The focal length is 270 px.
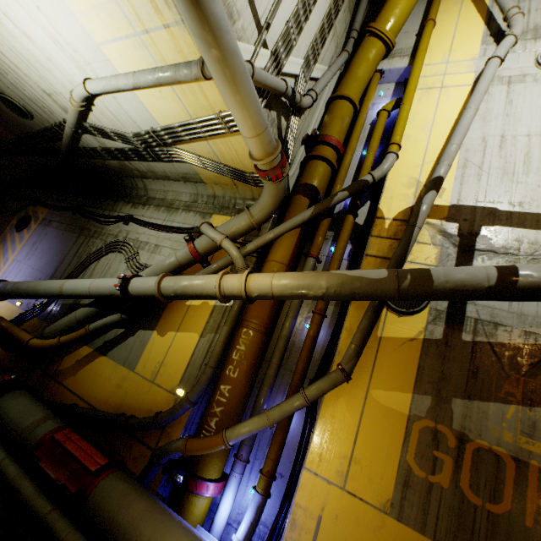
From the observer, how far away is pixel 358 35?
826 cm

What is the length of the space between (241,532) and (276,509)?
70cm

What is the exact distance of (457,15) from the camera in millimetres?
7723

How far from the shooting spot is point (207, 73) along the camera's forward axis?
163 inches

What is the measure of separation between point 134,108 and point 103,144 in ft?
8.63

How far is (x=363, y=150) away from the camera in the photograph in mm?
7414

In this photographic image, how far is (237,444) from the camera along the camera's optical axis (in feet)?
17.6

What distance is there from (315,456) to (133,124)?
26.0 feet

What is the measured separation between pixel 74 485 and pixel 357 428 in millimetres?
4576

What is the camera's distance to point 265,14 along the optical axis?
16.0 ft

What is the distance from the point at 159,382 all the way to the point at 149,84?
5901 mm

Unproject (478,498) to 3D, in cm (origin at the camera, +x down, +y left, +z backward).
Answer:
(309, -282, -367)

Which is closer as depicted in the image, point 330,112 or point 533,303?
point 533,303

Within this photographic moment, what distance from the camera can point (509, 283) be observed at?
3.55 metres

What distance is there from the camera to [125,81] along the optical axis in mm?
4895

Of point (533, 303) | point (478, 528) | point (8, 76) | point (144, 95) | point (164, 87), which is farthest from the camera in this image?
point (8, 76)

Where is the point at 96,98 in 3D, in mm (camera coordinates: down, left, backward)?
(-3835, 3873, -6031)

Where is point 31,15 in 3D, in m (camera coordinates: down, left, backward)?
(-4.38, 4.11, -4.65)

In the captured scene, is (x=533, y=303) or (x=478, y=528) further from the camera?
(x=533, y=303)

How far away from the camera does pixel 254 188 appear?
22.9ft

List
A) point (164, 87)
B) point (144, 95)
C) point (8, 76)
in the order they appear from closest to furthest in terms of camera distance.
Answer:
point (164, 87) → point (144, 95) → point (8, 76)

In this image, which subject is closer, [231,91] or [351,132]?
[231,91]

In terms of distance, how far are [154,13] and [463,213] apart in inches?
244
